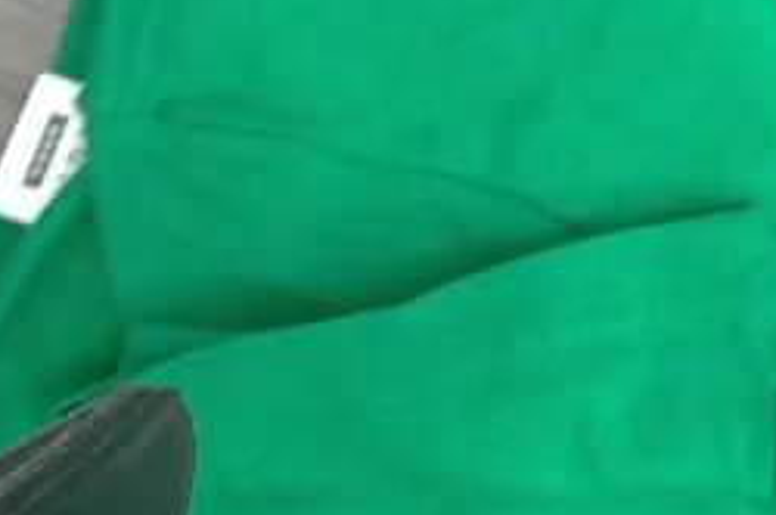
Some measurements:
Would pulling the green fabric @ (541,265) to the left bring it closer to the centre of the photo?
Yes.
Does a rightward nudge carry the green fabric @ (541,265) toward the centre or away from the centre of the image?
Away from the centre.
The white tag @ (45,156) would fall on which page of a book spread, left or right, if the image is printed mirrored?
Right.
